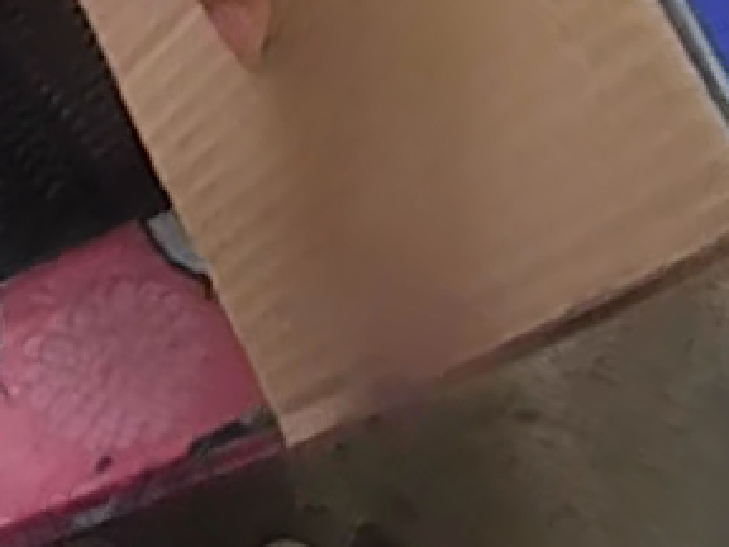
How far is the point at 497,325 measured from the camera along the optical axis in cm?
33.4

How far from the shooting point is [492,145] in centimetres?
32.1

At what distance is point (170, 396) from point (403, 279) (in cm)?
21.6

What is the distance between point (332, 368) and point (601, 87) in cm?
12.2

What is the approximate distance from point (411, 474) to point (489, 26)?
3.640 feet

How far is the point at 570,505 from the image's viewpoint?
141.0cm

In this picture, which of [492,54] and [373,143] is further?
[373,143]

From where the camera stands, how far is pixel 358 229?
0.361m

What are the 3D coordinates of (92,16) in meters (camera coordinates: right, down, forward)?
(-0.078, -0.074, 0.414)

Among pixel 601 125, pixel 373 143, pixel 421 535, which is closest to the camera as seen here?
pixel 601 125

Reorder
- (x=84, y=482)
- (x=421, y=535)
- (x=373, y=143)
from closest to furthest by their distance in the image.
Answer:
1. (x=373, y=143)
2. (x=84, y=482)
3. (x=421, y=535)

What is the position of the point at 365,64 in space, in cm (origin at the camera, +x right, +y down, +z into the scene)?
(0.0, -4.9, 34.5)

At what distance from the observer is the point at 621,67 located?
0.287 meters

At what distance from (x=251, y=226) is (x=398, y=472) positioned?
40.57 inches

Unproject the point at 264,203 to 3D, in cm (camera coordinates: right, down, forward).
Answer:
(-2.6, -1.8, 38.1)

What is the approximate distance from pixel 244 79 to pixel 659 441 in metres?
1.091

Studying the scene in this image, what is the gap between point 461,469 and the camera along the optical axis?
1406mm

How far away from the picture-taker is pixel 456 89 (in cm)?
32.4

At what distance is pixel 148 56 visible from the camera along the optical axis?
403 millimetres

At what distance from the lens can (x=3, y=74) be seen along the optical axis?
544 mm

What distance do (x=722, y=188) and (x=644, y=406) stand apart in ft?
3.869

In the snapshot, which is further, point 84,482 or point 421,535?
point 421,535

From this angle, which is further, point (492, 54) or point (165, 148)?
point (165, 148)
